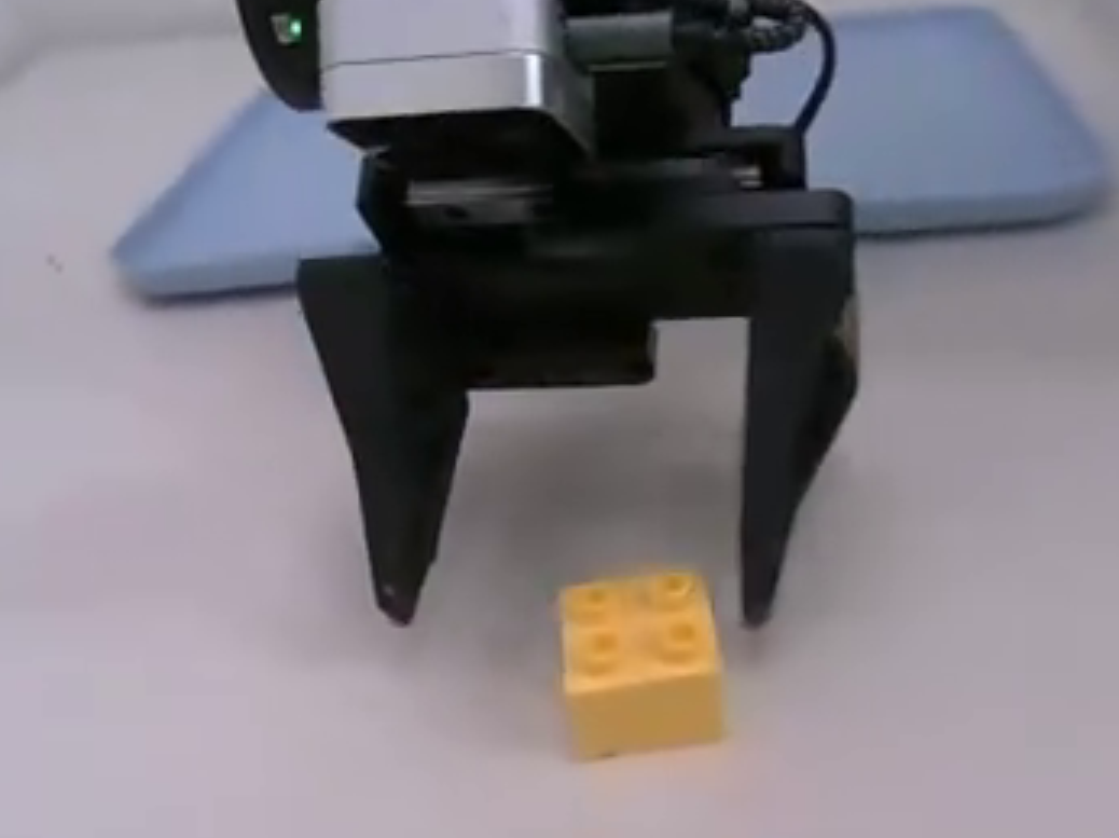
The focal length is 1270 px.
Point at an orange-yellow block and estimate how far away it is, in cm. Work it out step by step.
Position in the image: (638, 635)
Edge pixels: (628, 579), (652, 749)
Span in pixels = √((652 − 628)² + (749 − 579)²) = 172 px
Real span ≈ 3.7 cm
Distance = focal length × real span ÷ span in pixels = 1270 × 3.7 ÷ 172 = 27.3 cm
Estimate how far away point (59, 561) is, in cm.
33.9
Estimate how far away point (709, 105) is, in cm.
27.6
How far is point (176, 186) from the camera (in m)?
0.54
